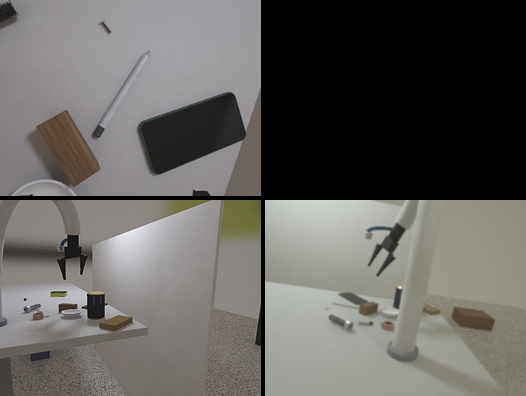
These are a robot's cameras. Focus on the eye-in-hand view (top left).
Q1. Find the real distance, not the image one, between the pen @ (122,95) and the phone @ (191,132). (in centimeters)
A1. Around 11.3cm, point to point.

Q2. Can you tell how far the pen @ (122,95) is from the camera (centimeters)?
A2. About 28.3cm.

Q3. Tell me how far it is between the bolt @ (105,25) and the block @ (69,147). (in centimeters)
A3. About 16.3cm apart.

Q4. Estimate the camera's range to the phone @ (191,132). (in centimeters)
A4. Its depth is about 30.5cm.

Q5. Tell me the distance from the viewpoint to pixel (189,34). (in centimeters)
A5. Looks like 32.0cm.

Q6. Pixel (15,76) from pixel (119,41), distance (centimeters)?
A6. 14.0cm or so.

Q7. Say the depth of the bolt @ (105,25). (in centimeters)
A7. Roughly 28.7cm.

